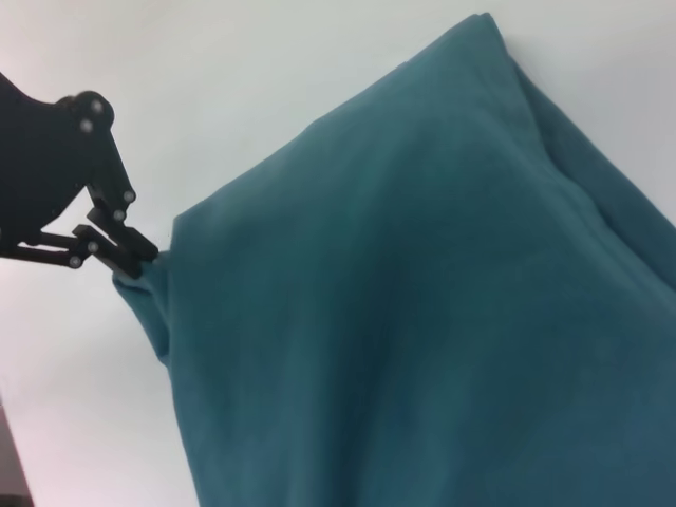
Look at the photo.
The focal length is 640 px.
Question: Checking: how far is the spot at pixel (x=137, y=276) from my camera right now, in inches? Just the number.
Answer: 12.9

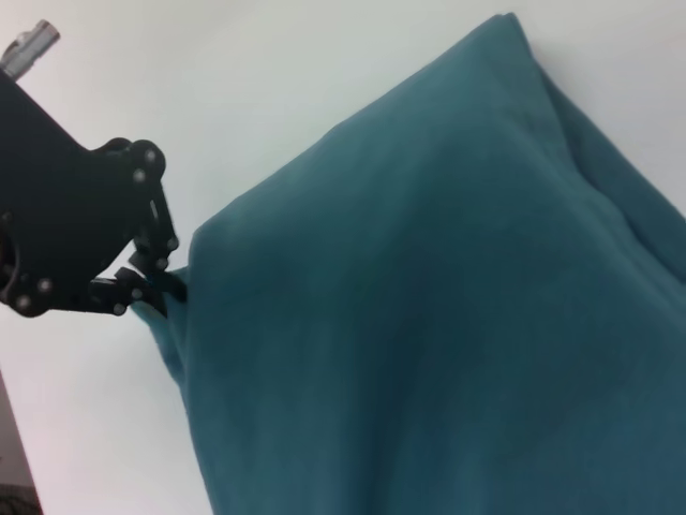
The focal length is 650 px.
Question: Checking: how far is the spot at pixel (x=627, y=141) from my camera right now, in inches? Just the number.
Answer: 13.0

